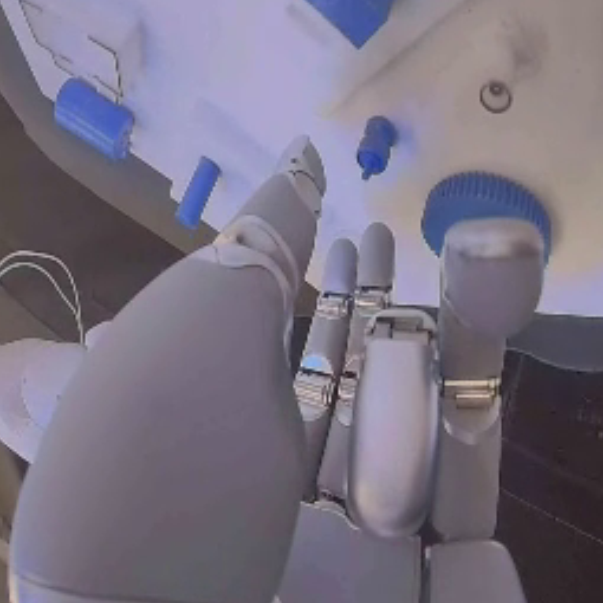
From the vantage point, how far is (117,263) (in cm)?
98.7

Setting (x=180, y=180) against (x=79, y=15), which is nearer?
(x=79, y=15)

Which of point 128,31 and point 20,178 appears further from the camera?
point 20,178

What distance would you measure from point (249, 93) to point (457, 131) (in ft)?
0.325

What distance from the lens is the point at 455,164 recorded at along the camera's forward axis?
4.76 inches

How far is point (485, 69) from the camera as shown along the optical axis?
83 millimetres

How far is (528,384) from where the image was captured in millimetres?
607

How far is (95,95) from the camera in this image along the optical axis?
0.201 m

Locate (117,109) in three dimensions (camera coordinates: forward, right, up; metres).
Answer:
(0.213, -0.144, 0.126)

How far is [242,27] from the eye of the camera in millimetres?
113

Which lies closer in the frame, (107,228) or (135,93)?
(135,93)

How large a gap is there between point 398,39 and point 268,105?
0.261 feet

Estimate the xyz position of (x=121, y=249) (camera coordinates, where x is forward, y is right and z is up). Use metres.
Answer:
(0.976, -0.607, 0.147)

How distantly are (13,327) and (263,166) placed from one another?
1217mm

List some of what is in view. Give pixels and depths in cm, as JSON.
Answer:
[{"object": "blue gear", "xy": [485, 206], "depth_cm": 11.2}, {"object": "small blue peg", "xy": [377, 143], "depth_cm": 11.9}]

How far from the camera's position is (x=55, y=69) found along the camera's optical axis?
19.4cm

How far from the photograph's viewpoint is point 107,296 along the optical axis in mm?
993

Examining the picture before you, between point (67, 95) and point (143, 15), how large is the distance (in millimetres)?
126
